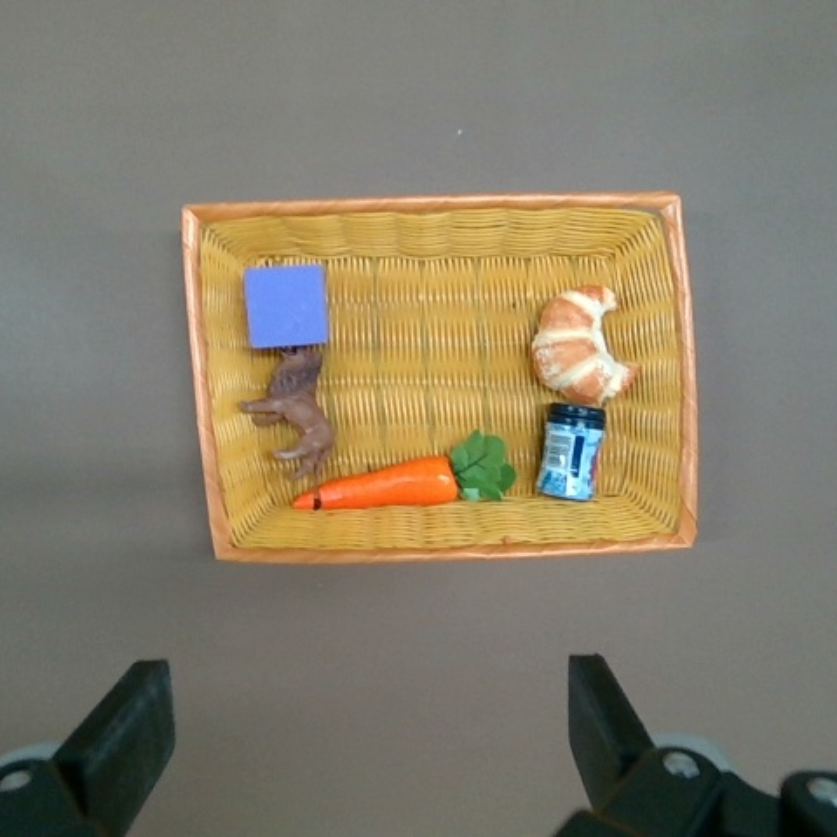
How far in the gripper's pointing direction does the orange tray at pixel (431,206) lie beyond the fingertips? Approx. 37.9cm.
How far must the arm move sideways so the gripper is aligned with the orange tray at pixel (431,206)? Should be 2.5cm to the right.
